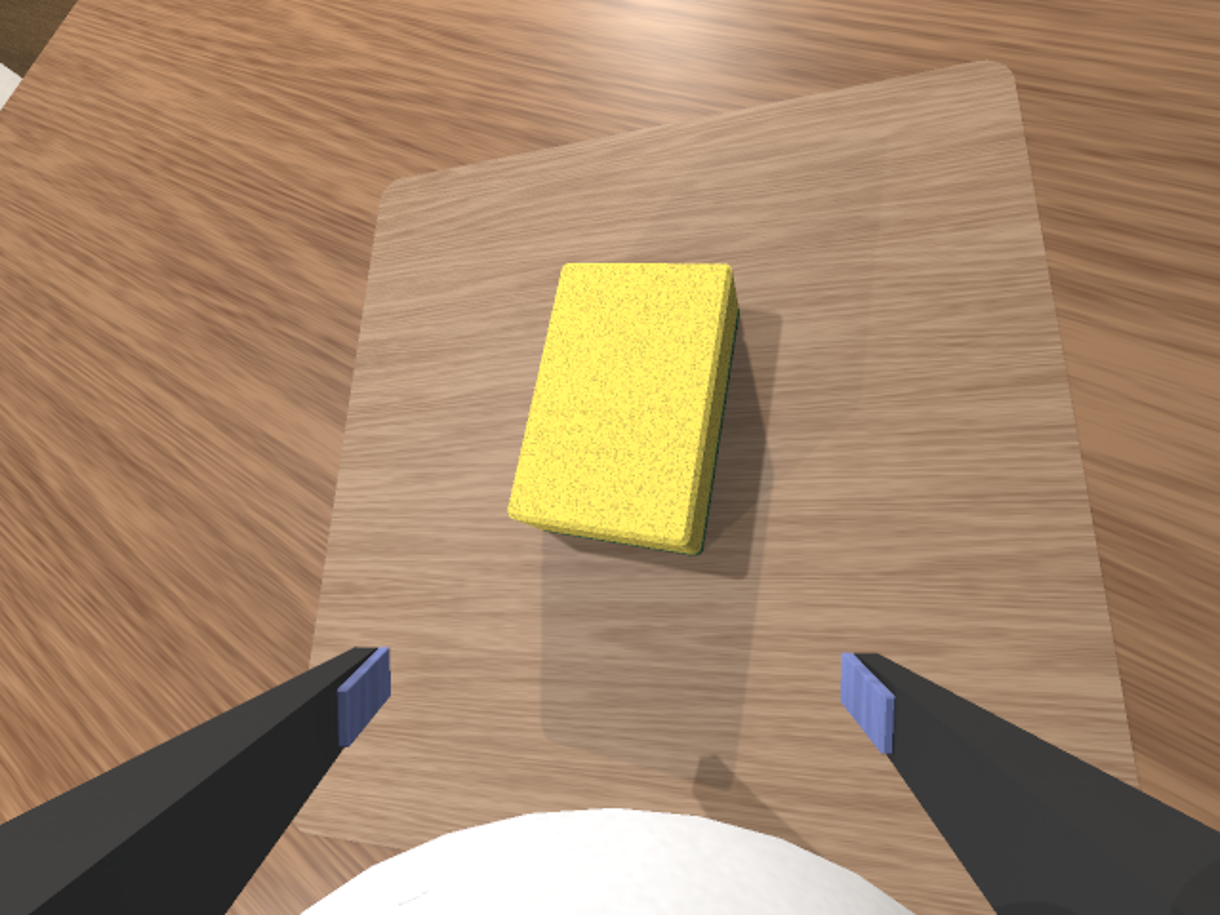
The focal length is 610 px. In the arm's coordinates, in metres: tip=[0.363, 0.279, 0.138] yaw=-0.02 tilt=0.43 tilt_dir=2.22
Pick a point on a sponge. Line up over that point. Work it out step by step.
Sponge: at (630, 405)
Spot straight below the gripper: (689, 654)
Offset right in the picture: about -0.015 m
Offset up in the picture: about 0.093 m
Picture right, in the arm's axes = (cos(yaw), sin(yaw)) = (cos(-0.02), sin(-0.02)) = (1.000, -0.020)
Picture up, in the arm's axes = (-sin(yaw), cos(yaw)) = (0.020, 1.000)
Move = offset right * picture right + offset up * picture up = -0.015 * (1.000, -0.020) + 0.093 * (0.020, 1.000) = (-0.013, 0.093) m
Target = tip + move = (0.363, 0.279) + (-0.013, 0.093) = (0.350, 0.372) m
Length of the move = sqrt((-0.013)^2 + 0.093^2) = 0.094 m
Lined up already (within 0.02 m)? 0.094 >= 0.02, so no
